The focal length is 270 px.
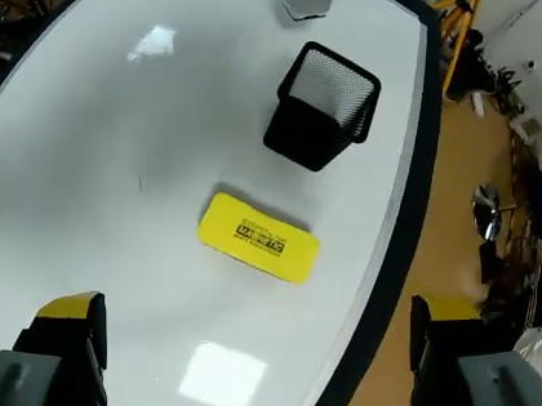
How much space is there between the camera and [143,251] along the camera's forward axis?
0.25 m

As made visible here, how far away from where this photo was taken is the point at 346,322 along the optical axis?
0.27 metres

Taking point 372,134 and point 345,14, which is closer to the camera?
point 372,134

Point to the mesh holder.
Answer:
(323, 103)

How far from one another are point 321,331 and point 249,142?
22.0 centimetres

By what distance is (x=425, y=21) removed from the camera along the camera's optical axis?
413 millimetres

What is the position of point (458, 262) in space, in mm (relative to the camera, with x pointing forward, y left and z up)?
(1242, -1055, -353)

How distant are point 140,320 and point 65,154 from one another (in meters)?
0.20

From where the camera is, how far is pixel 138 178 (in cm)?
25.8

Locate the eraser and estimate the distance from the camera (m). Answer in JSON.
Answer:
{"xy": [258, 235], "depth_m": 0.245}

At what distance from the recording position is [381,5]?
389 mm

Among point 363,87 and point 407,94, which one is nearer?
point 363,87

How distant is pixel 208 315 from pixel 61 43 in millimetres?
424

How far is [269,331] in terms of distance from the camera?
0.844 feet

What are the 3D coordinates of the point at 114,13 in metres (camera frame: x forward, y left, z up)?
(0.283, 0.234, 0.280)

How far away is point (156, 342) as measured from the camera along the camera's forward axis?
9.18 inches

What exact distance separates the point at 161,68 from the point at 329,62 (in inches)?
7.90

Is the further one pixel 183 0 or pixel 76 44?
pixel 183 0

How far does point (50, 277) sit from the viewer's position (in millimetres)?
218
